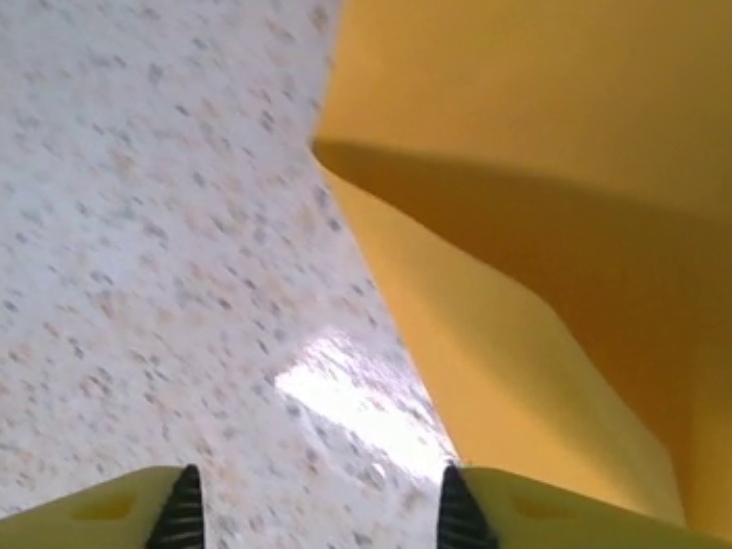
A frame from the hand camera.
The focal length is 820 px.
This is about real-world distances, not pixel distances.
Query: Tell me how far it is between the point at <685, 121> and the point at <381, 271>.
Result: Around 62 millimeters, point to point.
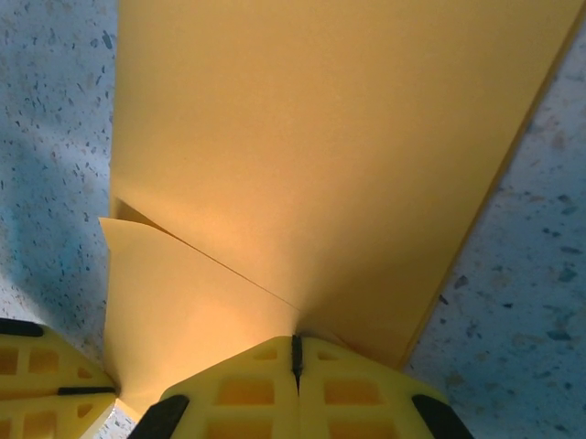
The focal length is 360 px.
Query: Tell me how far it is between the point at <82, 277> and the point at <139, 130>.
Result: Around 72 millimeters, point to point.
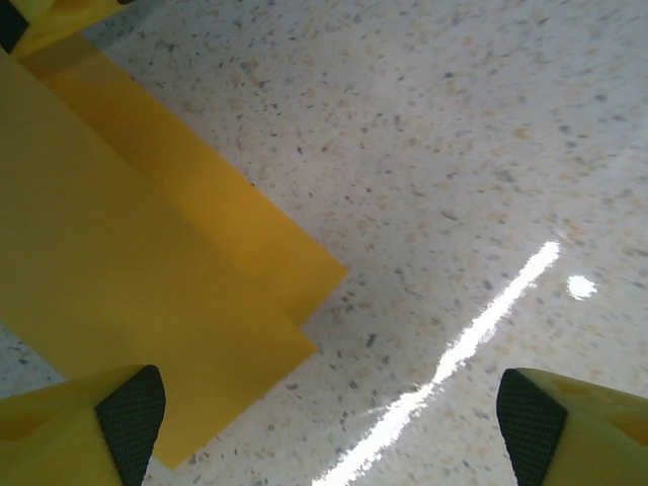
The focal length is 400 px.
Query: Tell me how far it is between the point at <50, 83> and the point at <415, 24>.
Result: Around 137 millimeters, point to point.
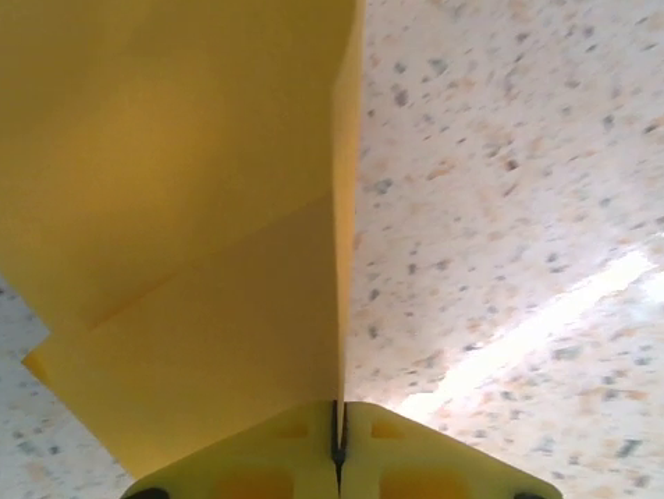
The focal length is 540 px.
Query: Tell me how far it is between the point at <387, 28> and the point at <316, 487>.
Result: Around 85 millimeters, point to point.
